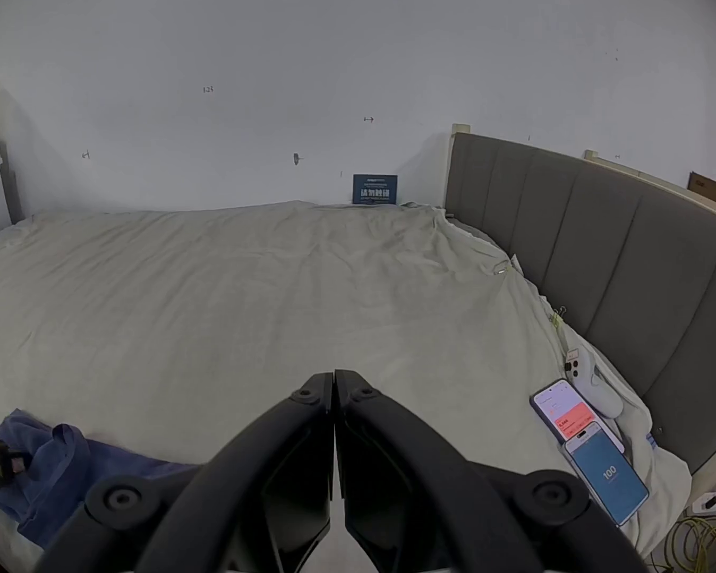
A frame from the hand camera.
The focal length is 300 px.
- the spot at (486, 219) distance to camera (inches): 31.1
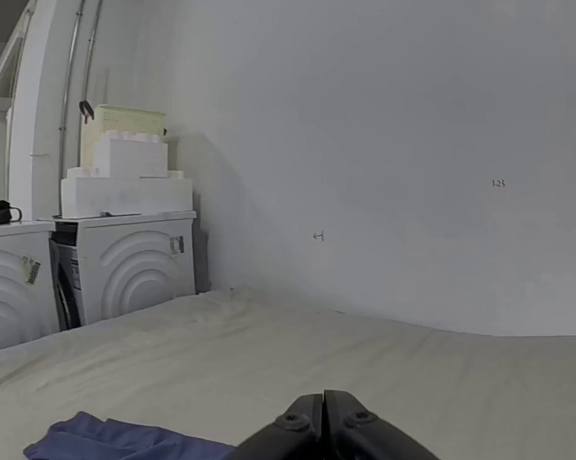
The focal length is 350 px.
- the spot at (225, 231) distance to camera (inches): 64.6
